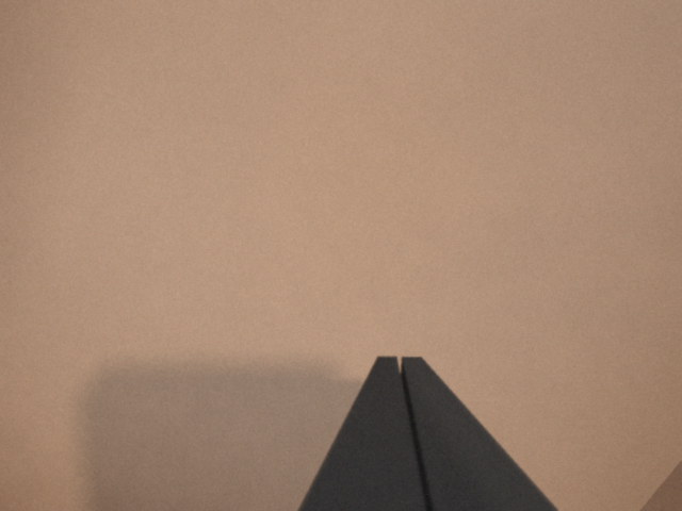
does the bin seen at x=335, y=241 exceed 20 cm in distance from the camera No.
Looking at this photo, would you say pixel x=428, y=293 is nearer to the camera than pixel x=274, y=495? Yes.
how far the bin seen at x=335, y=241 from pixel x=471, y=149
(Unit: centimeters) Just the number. 3.9
